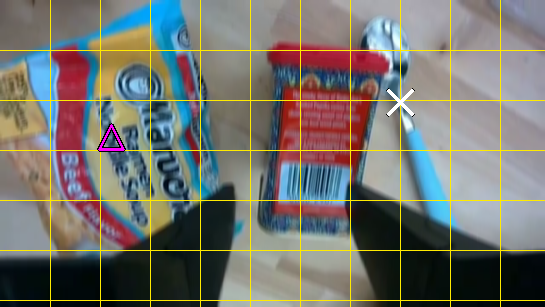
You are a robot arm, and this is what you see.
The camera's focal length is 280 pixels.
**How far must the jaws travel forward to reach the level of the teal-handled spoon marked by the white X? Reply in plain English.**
Only counting the approach direction, the teal-handled spoon marked by the white X is forward of the fingertip plane by 72 mm.

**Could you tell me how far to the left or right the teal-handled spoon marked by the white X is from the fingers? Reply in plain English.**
Laterally, the teal-handled spoon marked by the white X lies away from the gripper tips by 68 mm right.

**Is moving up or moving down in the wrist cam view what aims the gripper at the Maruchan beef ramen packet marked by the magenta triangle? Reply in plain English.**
To aim directly at the Maruchan beef ramen packet marked by the magenta triangle, the end effector must shift, in its own camera frame, up.

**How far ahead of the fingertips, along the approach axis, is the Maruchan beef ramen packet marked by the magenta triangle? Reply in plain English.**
The remaining forward travel before the fingers are even with the Maruchan beef ramen packet marked by the magenta triangle is 34 mm.

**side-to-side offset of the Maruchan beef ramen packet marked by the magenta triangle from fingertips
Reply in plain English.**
Seen from the wrist camera, the Maruchan beef ramen packet marked by the magenta triangle is offset from the fingertips by 89 mm left.

